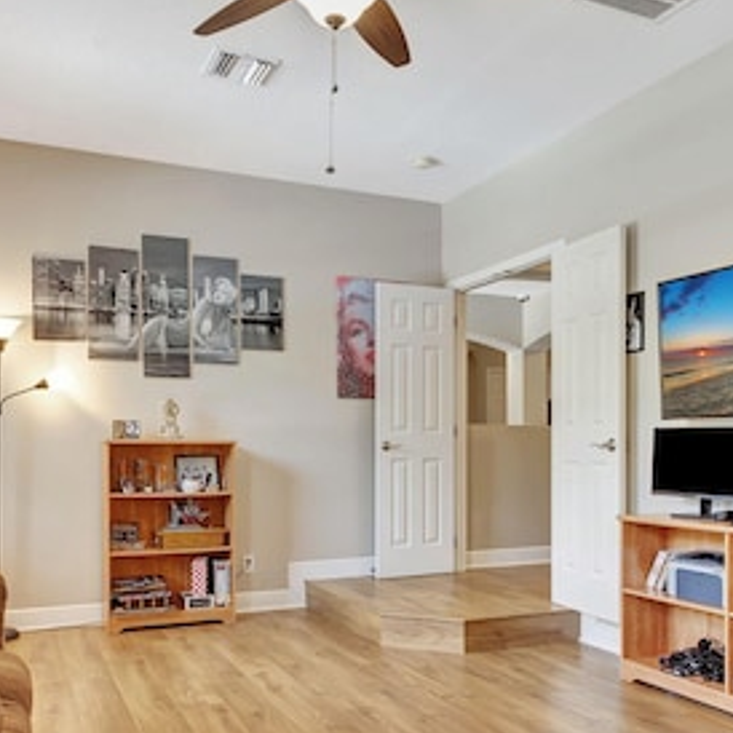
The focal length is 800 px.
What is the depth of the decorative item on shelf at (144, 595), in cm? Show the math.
Edges: (110, 595), (171, 592)
True size: about 37.9 cm
Size in the image = sqrt((171 - 110)^2 + (595 - 592)^2) = 61 px
Distance from the camera = focal length * true size / size in the image = 800 * 37.9 / 61 = 497.0 cm
